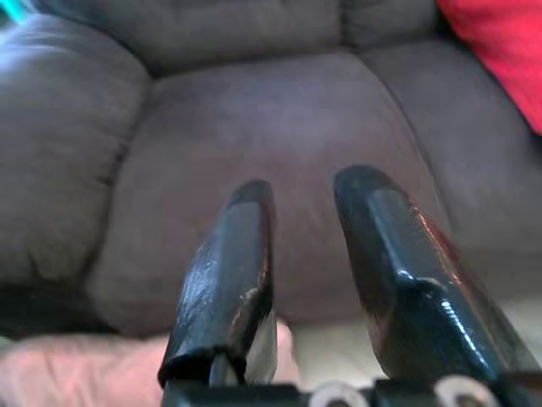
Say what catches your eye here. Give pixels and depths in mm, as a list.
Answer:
- pillow (85, 374): 461 mm

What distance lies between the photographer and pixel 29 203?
14.89 inches

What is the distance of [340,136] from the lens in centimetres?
51.2

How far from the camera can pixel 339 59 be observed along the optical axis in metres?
0.745

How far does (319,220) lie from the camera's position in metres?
0.450

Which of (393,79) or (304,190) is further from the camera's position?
(393,79)

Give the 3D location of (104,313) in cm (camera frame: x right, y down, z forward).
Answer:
(-22.9, 15.7, 47.4)

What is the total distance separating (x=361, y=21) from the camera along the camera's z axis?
783mm

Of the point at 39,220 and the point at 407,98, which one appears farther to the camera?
the point at 407,98

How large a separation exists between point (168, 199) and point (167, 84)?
0.389 metres

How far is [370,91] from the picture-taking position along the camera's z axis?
1.997 feet

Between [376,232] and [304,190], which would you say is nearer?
[376,232]

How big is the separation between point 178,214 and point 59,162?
15.9 cm

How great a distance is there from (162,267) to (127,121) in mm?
286

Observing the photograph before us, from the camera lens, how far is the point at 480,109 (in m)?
0.526

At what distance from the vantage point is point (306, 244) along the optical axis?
1.465 feet

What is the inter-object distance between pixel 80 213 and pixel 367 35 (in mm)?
714

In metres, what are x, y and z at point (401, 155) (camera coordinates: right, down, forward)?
(0.191, -0.064, 0.496)
